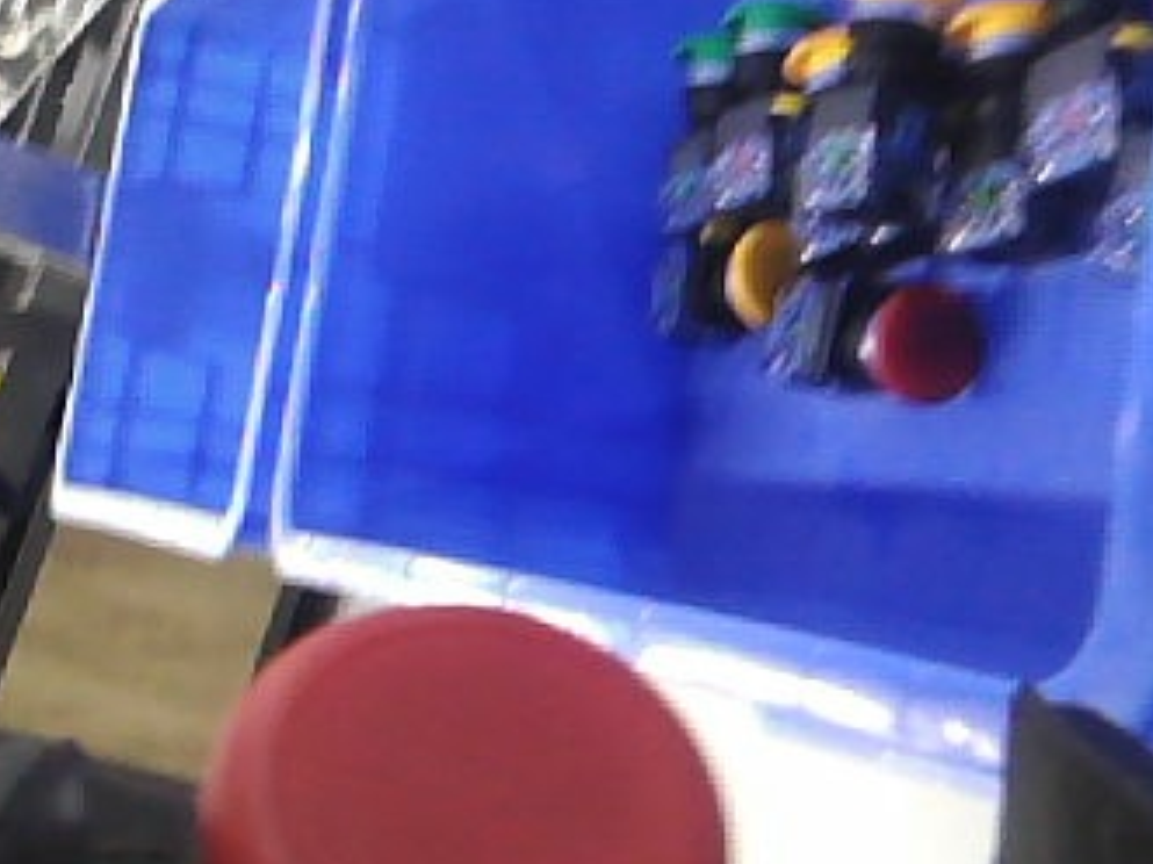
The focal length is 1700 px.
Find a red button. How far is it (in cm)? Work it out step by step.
Position in the image: (461, 820)
Edges: (207, 846), (722, 846)
Apparent size = 722 - 207 = 515 px
Actual size: about 3.7 cm
Depth = focal length * actual size / apparent size = 1700 * 3.7 / 515 = 12.2 cm
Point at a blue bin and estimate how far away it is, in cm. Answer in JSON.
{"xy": [214, 179], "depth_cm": 102.6}
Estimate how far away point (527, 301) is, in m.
0.646
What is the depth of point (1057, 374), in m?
0.489
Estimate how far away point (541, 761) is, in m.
0.125
